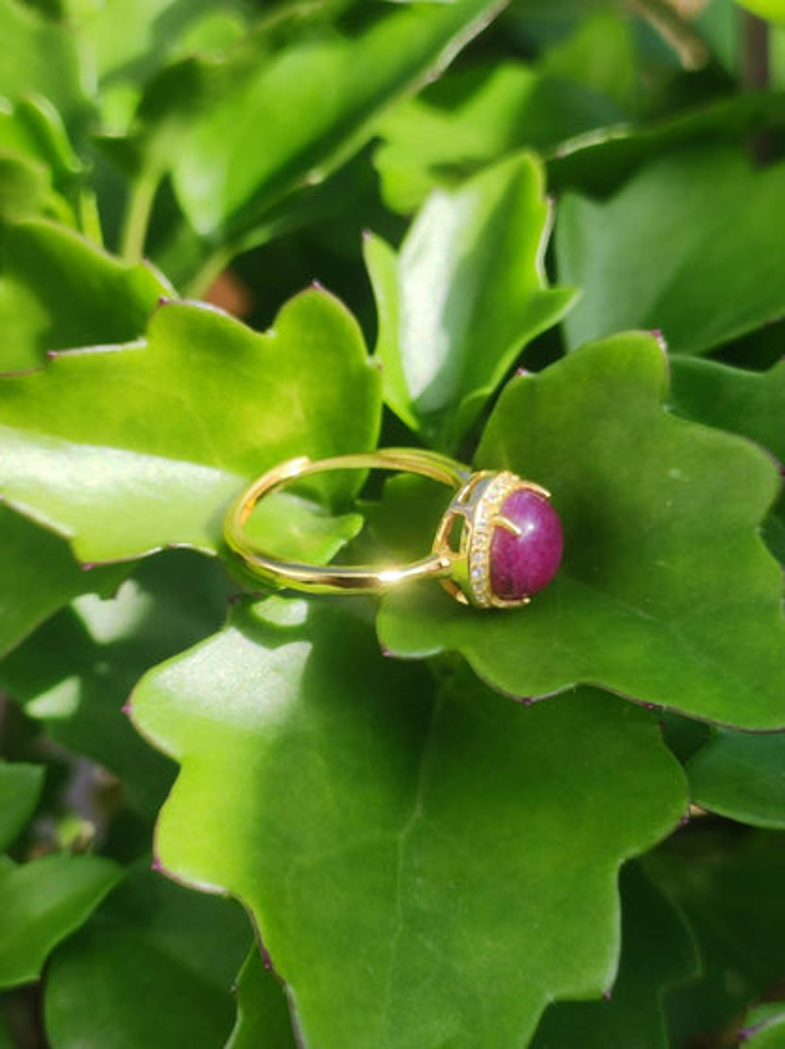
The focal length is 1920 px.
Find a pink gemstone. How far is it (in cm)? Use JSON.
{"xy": [527, 548], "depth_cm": 14.6}
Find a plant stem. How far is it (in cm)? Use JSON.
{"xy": [138, 216], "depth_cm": 18.2}
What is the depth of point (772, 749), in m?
0.149
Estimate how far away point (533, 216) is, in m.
0.163
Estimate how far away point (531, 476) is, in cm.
15.3
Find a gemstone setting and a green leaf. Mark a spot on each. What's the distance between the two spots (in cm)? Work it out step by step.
Gemstone setting: at (512, 542), depth ≈ 14.4 cm
Green leaf: at (465, 299), depth ≈ 16.6 cm
Gap in the image plane ≈ 2.1 cm
Depth gap = 16.6 - 14.4 = 2.2 cm
Distance = sqrt(gap in the image plane^2 + depth gap^2) = sqrt(2.1^2 + 2.2^2) = 3.0 cm
